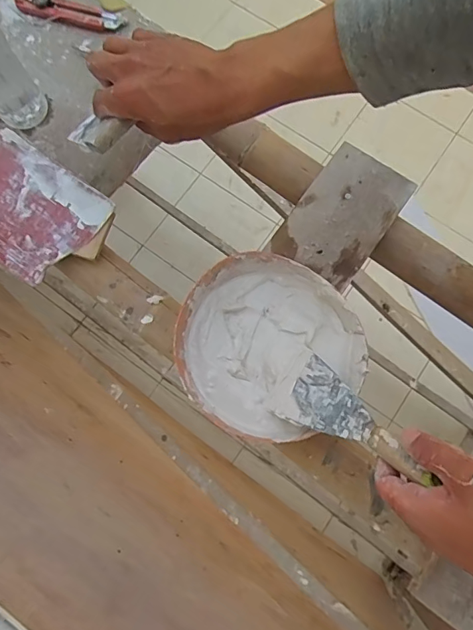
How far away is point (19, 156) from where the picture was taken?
0.505 metres

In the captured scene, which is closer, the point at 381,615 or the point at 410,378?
the point at 381,615

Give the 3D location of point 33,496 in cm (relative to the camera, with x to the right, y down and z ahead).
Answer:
(-34.5, 30.7, 77.6)

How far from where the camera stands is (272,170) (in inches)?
21.38

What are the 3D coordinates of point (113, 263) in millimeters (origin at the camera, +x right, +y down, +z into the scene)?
(-143, -60, 518)

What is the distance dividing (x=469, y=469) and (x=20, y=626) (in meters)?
0.574

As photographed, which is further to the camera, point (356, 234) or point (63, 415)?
point (63, 415)

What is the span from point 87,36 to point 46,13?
62mm

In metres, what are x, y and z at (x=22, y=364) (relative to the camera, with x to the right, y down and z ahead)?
(-0.562, 0.129, 1.186)

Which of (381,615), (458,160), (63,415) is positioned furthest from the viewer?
(458,160)

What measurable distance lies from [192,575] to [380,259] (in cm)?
71.2

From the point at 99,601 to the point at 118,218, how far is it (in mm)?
1322

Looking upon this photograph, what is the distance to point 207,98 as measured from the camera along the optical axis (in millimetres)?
346

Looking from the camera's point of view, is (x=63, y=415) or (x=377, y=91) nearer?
(x=377, y=91)

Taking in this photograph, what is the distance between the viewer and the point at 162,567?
2.739 ft

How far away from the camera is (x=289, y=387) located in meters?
0.442

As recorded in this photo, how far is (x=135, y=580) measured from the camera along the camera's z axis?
0.754m

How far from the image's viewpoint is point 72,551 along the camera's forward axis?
2.359 feet

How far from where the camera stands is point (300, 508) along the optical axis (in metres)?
1.452

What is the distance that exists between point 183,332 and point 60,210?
0.201 m

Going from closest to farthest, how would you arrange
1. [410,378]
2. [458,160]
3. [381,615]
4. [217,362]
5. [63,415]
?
[217,362]
[63,415]
[381,615]
[410,378]
[458,160]

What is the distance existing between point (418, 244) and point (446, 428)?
1.335m

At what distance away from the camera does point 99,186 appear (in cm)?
51.4
